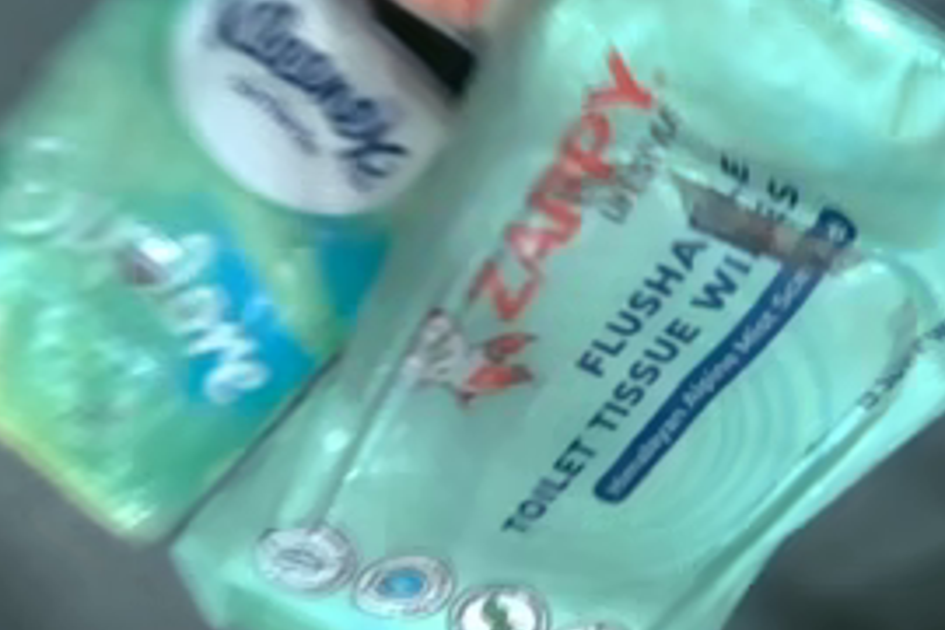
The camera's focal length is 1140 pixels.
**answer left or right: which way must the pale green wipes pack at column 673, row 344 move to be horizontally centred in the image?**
Left

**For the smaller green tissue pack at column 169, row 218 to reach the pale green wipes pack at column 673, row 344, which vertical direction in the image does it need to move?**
Down

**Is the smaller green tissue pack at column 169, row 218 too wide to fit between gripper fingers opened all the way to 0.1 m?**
No

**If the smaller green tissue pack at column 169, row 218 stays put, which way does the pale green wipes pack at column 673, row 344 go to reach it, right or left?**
Left

